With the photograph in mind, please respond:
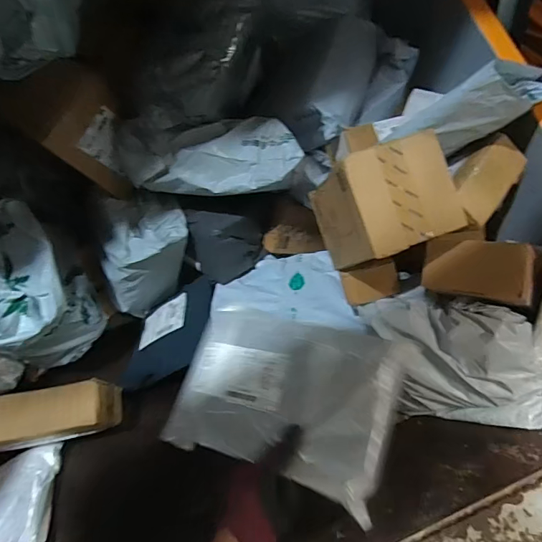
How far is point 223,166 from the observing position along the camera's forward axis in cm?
65.5

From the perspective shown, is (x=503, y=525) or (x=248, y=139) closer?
(x=503, y=525)

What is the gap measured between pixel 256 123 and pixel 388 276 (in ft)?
1.029

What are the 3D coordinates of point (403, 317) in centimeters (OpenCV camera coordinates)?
(18.4, 6.5, 59.3)

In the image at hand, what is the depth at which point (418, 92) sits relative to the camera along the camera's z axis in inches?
26.02

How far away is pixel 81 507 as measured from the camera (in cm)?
65.4

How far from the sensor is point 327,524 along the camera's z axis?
1.712ft

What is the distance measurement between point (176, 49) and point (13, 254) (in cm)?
42.1

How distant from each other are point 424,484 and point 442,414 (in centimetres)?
14.3

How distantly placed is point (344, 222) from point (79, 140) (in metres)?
0.409

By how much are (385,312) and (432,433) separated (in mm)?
195

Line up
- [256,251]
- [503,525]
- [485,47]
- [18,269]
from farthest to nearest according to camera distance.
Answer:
[256,251], [18,269], [485,47], [503,525]

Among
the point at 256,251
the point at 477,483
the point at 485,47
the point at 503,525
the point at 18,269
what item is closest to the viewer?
the point at 503,525

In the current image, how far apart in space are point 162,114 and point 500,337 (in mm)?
536

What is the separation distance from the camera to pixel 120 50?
0.627 meters

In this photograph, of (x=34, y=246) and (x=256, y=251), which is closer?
(x=34, y=246)

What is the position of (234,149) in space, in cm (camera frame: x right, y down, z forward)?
(-5.5, -18.6, 65.2)

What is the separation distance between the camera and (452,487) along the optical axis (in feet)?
1.738

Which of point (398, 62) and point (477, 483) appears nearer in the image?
point (477, 483)

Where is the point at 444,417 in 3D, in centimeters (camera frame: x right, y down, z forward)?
(26.6, 22.5, 65.5)

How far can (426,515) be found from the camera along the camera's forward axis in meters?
0.503

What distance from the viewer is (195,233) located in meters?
0.765

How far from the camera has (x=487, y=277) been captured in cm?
52.6
